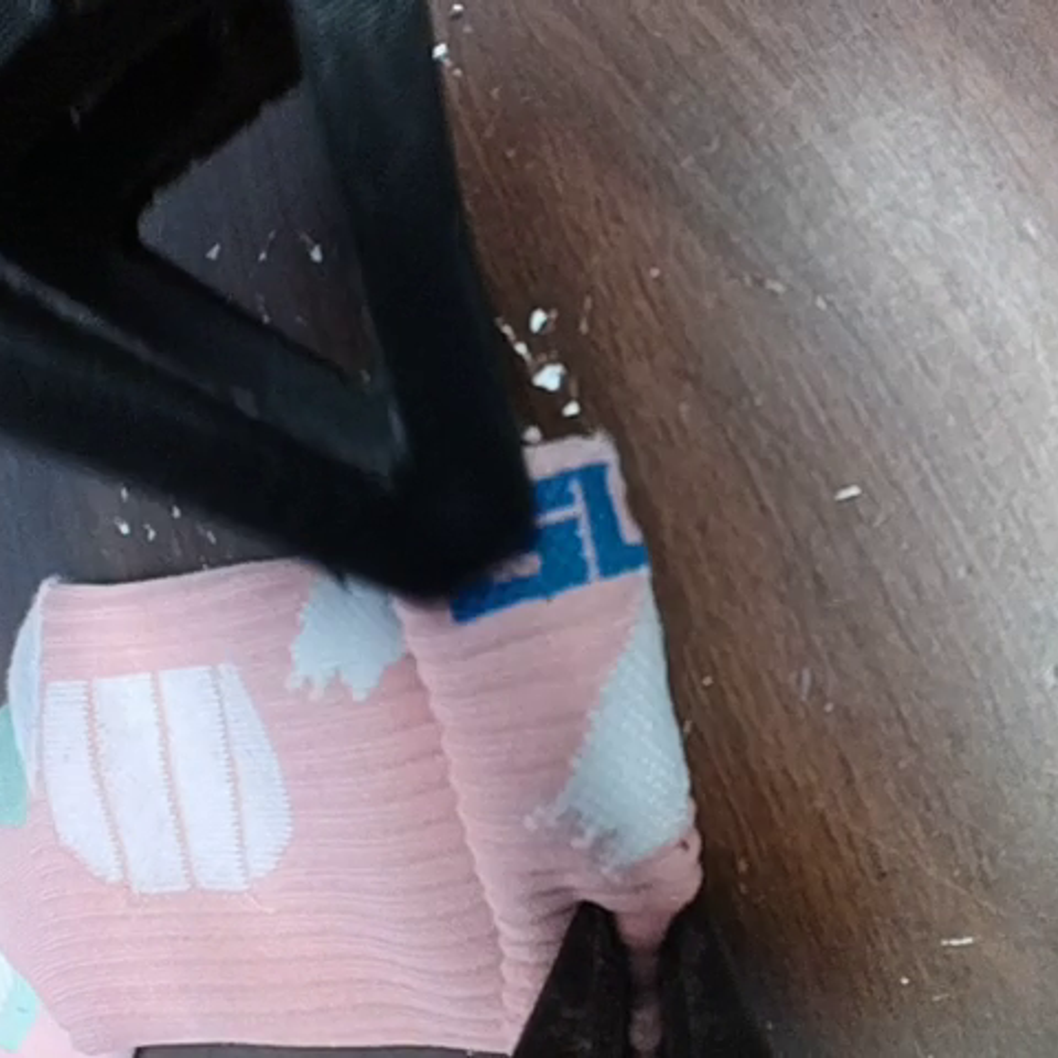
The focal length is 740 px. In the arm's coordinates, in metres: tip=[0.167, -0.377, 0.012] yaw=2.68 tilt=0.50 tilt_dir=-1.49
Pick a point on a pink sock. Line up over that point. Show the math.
Pink sock: at (236, 821)
Going straight down, the gripper lands at: (644, 936)
Offset right in the image ≈ -0.073 m
Offset up in the image ≈ 0.006 m
Image right, in the arm's axes = (cos(yaw), sin(yaw)) = (cos(2.68), sin(2.68)) = (-0.895, 0.445)
Image up, in the arm's axes = (-sin(yaw), cos(yaw)) = (-0.445, -0.895)
Move = offset right × image right + offset up × image up = -0.073 × (-0.895, 0.445) + 0.006 × (-0.445, -0.895) = (0.063, -0.038) m
Target = tip + move = (0.167, -0.377) + (0.063, -0.038) = (0.230, -0.415) m
Distance to move = √(0.063² + (-0.038)²) = 0.074 m
Lined up to begin with (within 0.02 m)? 0.074 ≥ 0.02, so no
